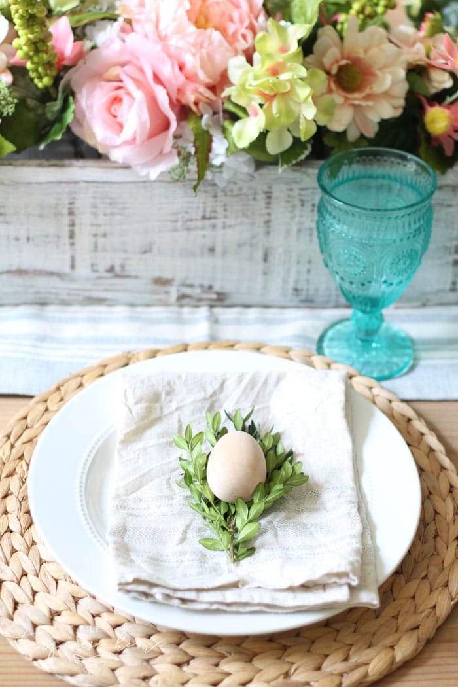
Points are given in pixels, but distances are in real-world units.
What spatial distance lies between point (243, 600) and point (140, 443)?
180 millimetres

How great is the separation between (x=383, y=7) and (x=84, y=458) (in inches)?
22.6

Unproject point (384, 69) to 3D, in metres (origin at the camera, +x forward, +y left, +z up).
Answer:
(0.85, -0.16, 0.29)

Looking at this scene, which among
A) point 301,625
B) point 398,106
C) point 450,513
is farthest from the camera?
point 398,106

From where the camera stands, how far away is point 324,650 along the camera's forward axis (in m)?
0.61

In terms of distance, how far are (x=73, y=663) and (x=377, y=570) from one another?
236 mm

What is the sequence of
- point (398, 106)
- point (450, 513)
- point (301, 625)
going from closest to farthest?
point (301, 625), point (450, 513), point (398, 106)

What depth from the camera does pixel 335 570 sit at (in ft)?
1.88

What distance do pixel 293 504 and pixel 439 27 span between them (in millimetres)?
568

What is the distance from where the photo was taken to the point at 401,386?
91cm

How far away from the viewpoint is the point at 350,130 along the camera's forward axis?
881mm

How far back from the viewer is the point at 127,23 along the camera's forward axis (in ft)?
2.80

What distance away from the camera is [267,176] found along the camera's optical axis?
0.92m

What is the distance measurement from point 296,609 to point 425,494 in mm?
206

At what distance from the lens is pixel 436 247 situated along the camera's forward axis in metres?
0.97

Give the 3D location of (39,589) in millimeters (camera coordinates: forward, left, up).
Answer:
(646, 151, -196)

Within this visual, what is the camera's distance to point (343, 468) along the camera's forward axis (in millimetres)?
679

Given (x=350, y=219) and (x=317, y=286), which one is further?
(x=317, y=286)

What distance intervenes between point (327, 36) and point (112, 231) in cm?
32

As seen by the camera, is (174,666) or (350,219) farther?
(350,219)

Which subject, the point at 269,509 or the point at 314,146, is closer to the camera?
the point at 269,509

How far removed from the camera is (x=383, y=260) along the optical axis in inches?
33.1

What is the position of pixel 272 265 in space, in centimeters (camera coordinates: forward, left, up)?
(98, -5, 9)
